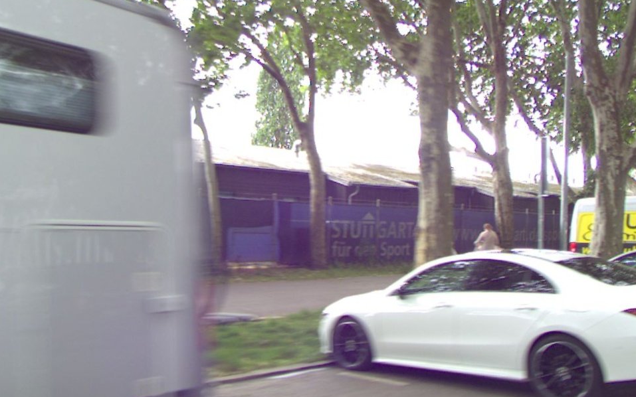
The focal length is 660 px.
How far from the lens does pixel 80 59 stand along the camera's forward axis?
3.36 m

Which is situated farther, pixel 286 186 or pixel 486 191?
pixel 486 191

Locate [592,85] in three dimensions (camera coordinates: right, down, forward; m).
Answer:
(6.71, -2.64, 16.96)

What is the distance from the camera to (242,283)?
15344mm

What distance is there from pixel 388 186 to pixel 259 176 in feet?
19.9

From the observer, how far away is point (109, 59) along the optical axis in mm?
3407

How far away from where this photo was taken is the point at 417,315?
743 cm

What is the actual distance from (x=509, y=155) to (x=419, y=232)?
16.2 m

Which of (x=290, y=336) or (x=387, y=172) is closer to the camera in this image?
(x=290, y=336)

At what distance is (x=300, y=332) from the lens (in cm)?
977

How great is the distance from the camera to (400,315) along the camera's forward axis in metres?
7.62

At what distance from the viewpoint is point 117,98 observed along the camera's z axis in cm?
342

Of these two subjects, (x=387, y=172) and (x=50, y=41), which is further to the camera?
(x=387, y=172)

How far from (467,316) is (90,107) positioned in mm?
4788

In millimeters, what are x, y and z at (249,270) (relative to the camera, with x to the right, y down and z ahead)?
(-1855, 1888, 17634)

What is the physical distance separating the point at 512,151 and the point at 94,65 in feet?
82.8

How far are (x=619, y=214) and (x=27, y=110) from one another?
16.0 m

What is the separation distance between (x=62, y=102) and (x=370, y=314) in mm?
5389

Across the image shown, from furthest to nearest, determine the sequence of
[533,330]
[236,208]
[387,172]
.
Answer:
[387,172] > [236,208] > [533,330]

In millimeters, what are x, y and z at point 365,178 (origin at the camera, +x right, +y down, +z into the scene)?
(1941, -810, 28204)

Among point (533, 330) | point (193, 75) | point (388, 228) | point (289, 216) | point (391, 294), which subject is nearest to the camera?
point (193, 75)

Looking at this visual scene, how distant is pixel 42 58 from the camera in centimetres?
317

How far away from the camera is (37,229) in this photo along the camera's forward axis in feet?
9.86
